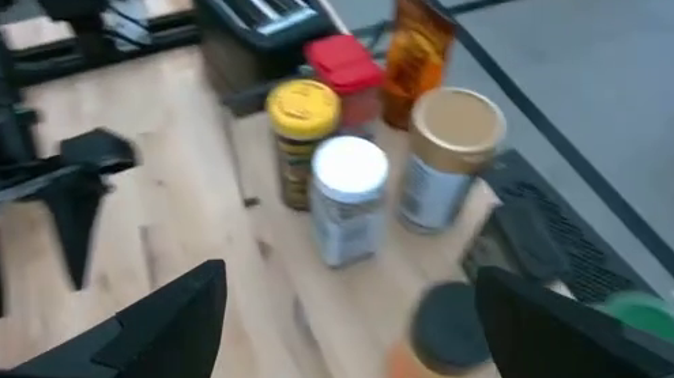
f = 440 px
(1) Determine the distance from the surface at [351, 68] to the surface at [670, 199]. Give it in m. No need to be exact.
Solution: About 1.57 metres.
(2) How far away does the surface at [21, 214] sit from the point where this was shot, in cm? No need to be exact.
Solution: About 54 centimetres.
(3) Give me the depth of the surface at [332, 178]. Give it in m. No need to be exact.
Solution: About 0.27 metres.
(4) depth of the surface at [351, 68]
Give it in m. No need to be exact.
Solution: About 0.37 metres.
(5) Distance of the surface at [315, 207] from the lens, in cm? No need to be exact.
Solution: About 32 centimetres.
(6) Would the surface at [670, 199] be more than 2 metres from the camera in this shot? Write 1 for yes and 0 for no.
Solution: 0
